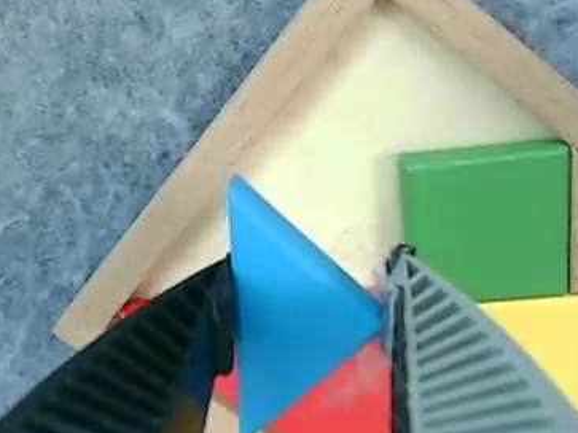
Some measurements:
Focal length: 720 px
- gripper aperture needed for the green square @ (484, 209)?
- Approximately 4 centimetres.
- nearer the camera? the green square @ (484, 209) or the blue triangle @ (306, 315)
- The closer one is the blue triangle.
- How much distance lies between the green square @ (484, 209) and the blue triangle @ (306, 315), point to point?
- 5 centimetres
